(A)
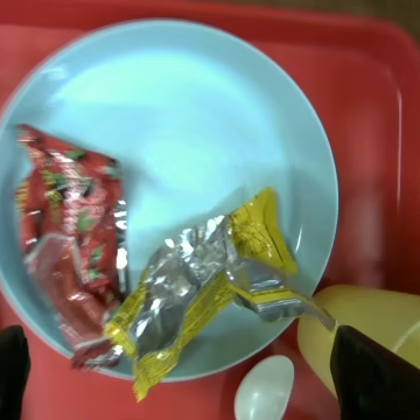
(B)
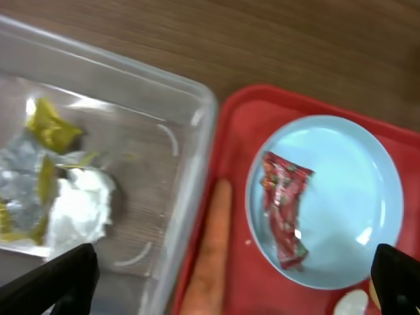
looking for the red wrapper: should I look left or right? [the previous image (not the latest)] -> left
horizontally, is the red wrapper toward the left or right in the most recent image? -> right
